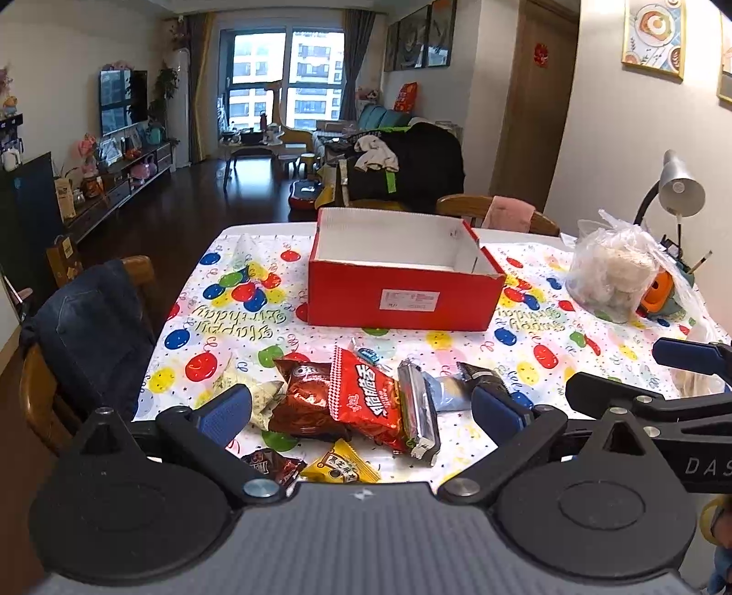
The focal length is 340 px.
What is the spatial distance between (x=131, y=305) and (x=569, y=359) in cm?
79.9

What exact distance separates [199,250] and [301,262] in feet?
6.130

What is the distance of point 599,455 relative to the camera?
0.060m

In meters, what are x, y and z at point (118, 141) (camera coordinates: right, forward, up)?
(-2.637, 2.689, 1.774)

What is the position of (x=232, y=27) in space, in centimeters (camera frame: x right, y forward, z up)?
(-183.6, 336.7, 391.6)

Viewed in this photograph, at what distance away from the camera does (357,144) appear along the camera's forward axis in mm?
2121

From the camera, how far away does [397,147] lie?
2.055 metres

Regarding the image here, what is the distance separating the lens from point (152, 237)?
229.5 centimetres

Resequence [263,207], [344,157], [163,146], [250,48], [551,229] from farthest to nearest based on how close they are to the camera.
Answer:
[250,48]
[163,146]
[263,207]
[344,157]
[551,229]

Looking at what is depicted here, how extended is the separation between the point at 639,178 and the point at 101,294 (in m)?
1.560

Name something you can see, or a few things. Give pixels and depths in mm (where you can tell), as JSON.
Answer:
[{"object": "silver bar", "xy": [419, 412], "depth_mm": 338}, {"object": "brown packet", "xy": [306, 397], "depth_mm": 320}, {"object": "dark jacket", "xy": [87, 320], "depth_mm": 450}, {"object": "red packet", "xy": [370, 403], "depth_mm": 331}, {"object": "yellow packet", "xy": [341, 466], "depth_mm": 290}, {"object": "desk lamp", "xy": [677, 187]}]

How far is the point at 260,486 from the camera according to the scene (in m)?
0.060

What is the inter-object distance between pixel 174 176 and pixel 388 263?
13.616 feet

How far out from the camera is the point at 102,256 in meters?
1.991

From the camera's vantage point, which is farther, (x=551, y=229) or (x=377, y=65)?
(x=377, y=65)

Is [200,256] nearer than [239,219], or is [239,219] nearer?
[200,256]

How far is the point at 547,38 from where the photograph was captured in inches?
67.89

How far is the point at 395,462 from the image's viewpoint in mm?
331
